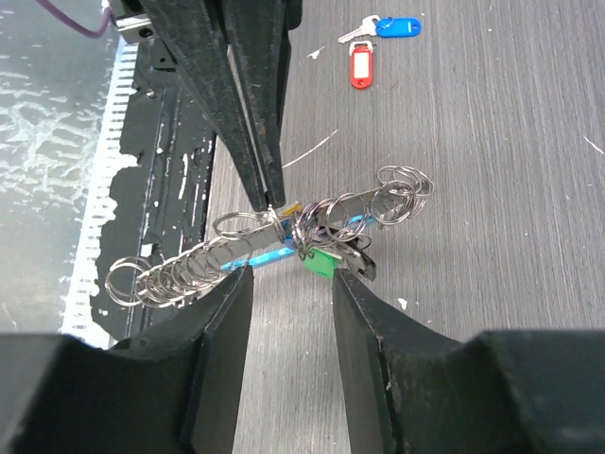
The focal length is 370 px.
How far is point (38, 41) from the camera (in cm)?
44.2
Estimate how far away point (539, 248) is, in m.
0.335
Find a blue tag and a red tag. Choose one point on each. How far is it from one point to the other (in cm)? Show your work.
Blue tag: pixel (389, 27), depth ≈ 40.2 cm
Red tag: pixel (360, 51), depth ≈ 39.5 cm
Offset in the image plane ≈ 4.4 cm
Depth offset = 40.2 - 39.5 = 0.7 cm
Straight-line distance = sqrt(offset in the image plane^2 + depth offset^2) = sqrt(4.4^2 + 0.7^2) = 4.5 cm
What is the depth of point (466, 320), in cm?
32.6
